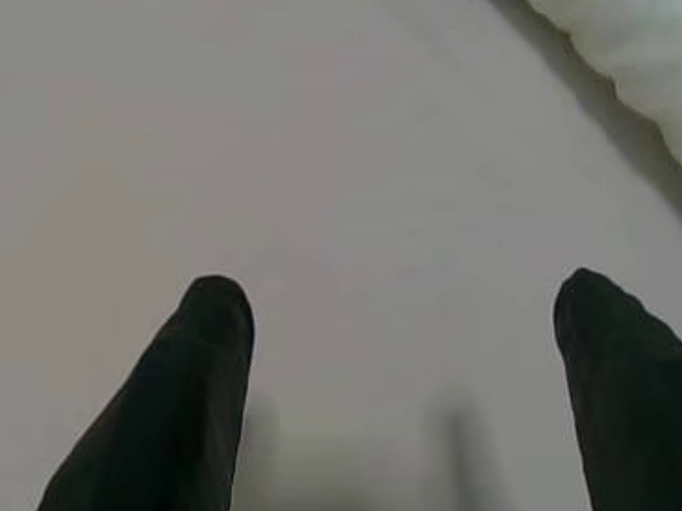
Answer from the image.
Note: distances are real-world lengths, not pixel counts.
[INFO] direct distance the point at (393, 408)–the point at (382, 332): 22 mm
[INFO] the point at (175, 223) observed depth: 236 mm
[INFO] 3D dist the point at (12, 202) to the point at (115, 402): 191 mm
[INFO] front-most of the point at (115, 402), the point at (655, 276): The point at (115, 402)
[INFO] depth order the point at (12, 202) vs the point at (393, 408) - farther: The point at (12, 202)
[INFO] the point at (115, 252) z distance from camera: 232 mm
